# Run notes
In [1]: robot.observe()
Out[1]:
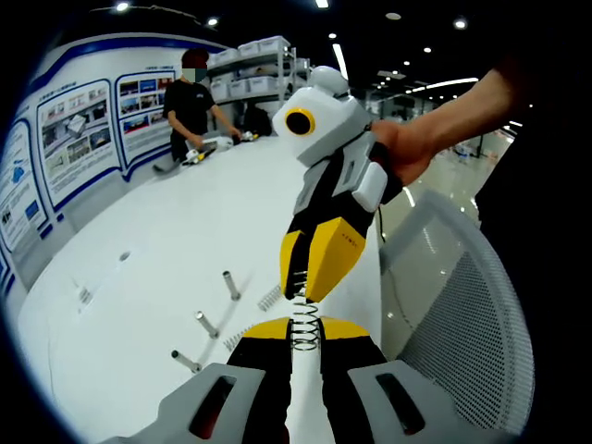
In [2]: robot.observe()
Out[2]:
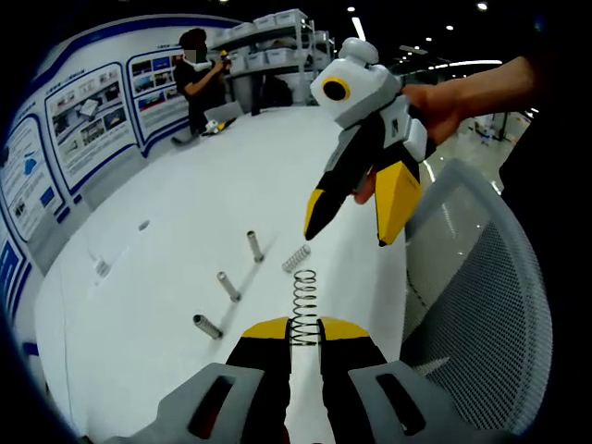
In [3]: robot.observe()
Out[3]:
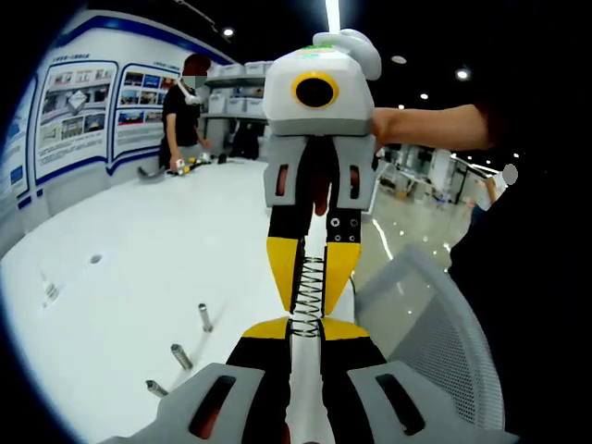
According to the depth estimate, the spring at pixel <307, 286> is 4.7 inches from the camera.
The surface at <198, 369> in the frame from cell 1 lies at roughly 7.1 inches from the camera.
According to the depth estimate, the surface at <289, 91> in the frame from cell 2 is 75.9 inches from the camera.
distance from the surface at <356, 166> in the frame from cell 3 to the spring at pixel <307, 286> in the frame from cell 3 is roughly 3.4 inches
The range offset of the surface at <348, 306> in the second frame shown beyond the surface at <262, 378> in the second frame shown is 7.4 inches.
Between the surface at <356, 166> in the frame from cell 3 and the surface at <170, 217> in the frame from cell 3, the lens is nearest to the surface at <356, 166> in the frame from cell 3.
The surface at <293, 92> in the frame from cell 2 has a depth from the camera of 78.7 inches.
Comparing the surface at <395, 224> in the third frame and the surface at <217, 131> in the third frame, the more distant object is the surface at <395, 224> in the third frame.
